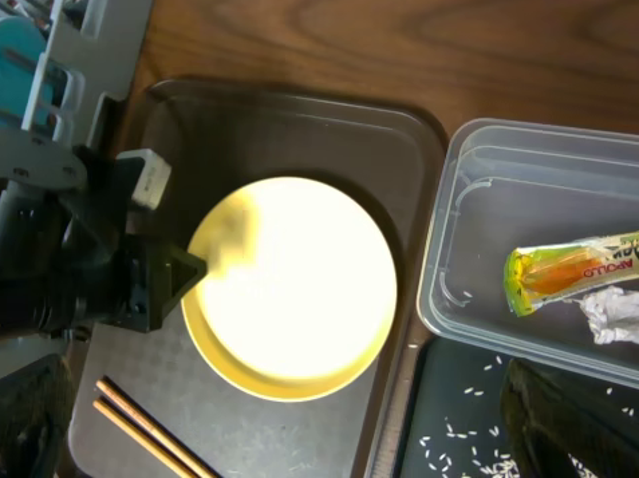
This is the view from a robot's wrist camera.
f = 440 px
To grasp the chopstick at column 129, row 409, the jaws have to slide left.
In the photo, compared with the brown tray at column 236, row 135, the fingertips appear lower.
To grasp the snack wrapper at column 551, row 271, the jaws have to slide right.
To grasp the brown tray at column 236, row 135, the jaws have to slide left.
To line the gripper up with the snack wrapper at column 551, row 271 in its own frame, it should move 19.0 cm right and 7.9 cm down.
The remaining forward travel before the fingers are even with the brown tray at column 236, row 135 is 34.1 cm.
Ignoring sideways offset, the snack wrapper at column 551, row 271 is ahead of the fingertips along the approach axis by 19.8 cm.
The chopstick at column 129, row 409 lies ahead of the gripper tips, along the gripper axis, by 23.3 cm.
